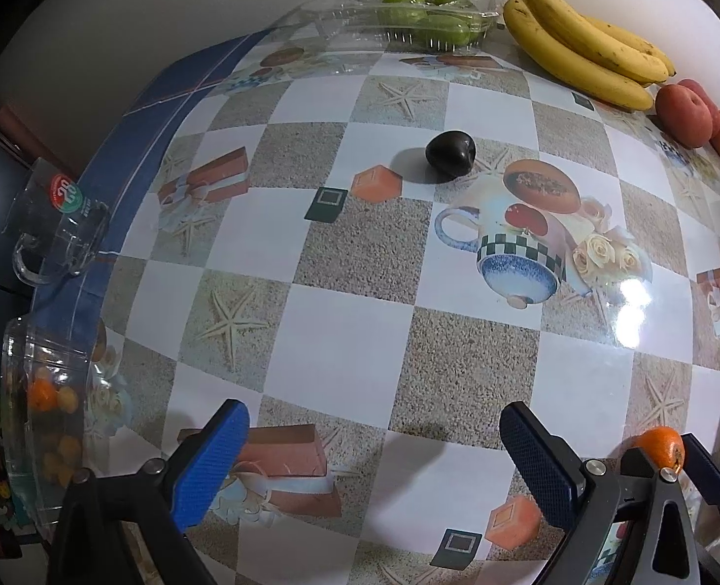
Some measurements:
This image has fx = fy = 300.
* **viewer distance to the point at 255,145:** 20.4 centimetres.
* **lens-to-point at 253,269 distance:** 17.2 centimetres.
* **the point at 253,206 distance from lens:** 18.7 centimetres.
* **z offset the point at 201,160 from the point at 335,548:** 10.0 centimetres.
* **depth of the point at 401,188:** 17.1 centimetres.
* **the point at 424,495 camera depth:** 11.9 centimetres.
